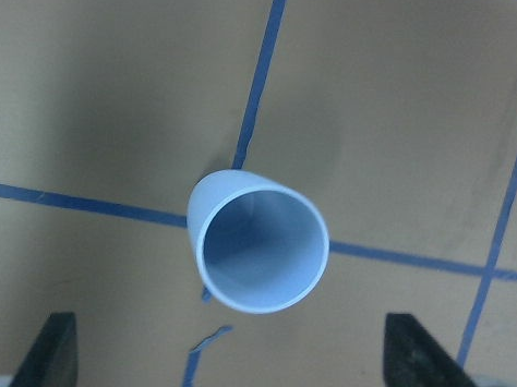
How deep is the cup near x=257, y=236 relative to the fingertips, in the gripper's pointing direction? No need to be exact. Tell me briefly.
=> 22 centimeters from the fingertips.
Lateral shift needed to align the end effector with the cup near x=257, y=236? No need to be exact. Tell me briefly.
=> About 4 centimeters right.
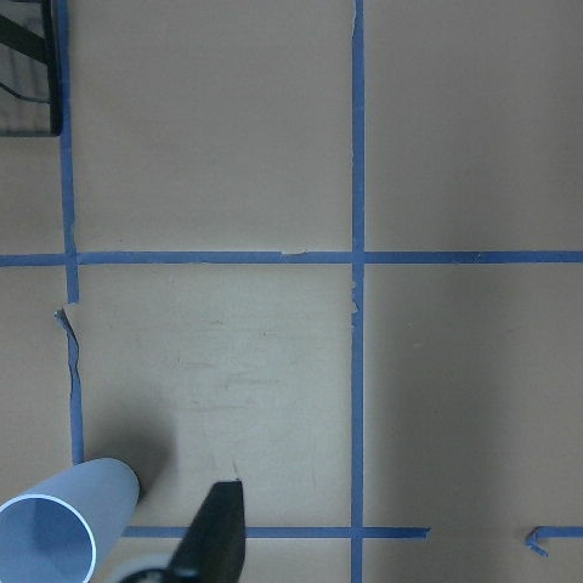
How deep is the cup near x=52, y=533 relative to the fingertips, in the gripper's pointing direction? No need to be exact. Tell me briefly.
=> 26 centimeters from the fingertips.
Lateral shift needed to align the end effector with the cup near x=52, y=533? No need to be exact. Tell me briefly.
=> About 26 centimeters left.
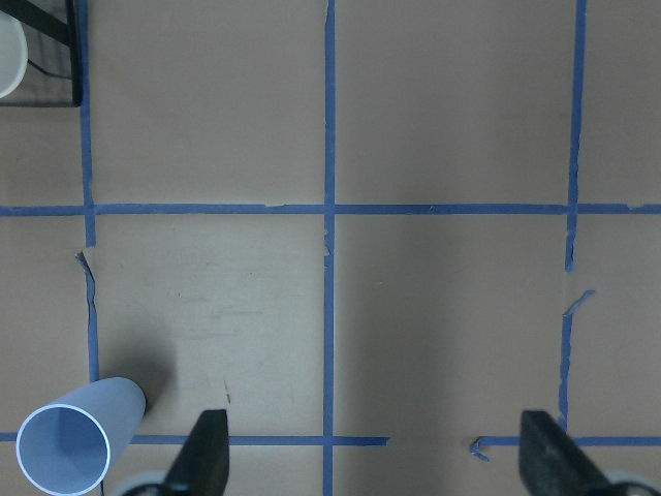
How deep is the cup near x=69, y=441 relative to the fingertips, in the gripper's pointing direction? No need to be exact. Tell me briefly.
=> 27 centimeters from the fingertips.
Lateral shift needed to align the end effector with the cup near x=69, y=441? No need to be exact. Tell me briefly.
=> About 26 centimeters left.
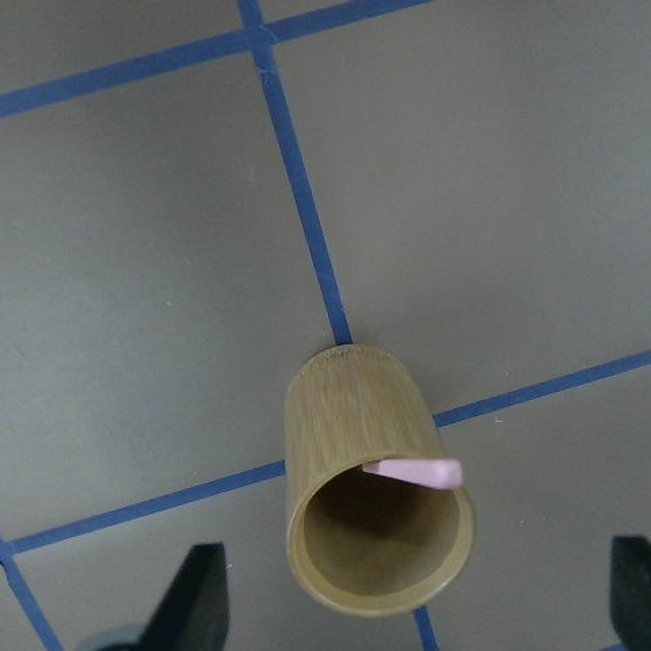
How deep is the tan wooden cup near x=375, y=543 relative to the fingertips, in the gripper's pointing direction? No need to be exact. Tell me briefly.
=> 15 centimeters from the fingertips.
